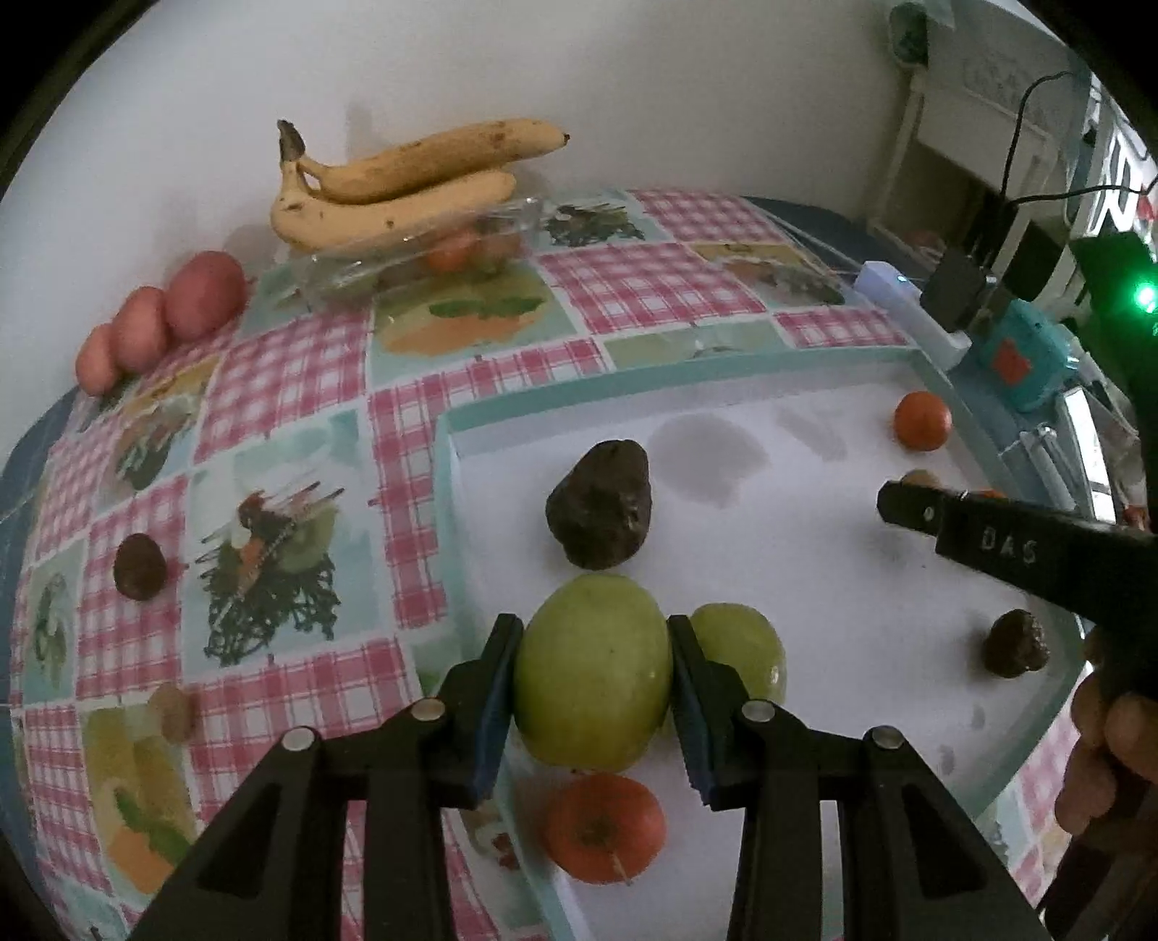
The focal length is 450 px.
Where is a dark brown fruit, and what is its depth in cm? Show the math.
Location: (601, 507)
Opposite edges: (546, 511), (650, 500)
Span in pixels = √((650 − 546)² + (511 − 500)²) = 105 px
Actual span ≈ 3.7 cm
Distance = focal length × actual span ÷ span in pixels = 450 × 3.7 ÷ 105 = 15.9 cm
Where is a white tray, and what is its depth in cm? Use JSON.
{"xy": [858, 596], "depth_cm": 16.7}
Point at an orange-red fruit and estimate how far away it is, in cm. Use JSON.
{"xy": [605, 818], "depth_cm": 10.1}
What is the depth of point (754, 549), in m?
0.177
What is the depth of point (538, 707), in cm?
8.8
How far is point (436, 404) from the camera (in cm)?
20.7
